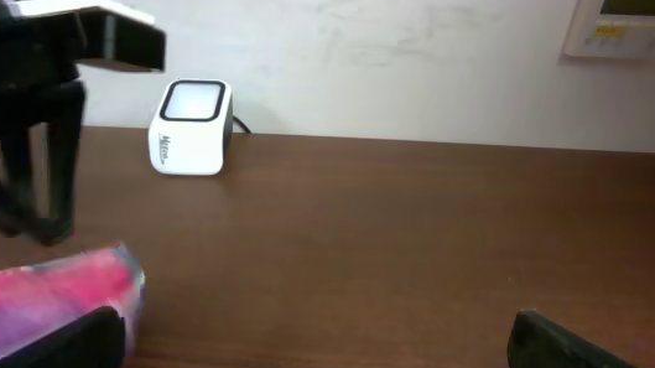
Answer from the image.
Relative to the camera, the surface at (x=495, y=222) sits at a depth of 44.5 centimetres.
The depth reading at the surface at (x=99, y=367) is 8.4 centimetres.
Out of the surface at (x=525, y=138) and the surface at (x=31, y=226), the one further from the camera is the surface at (x=525, y=138).
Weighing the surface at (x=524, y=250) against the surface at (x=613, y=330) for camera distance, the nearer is the surface at (x=613, y=330).
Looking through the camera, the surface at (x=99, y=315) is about 8.5 centimetres away.
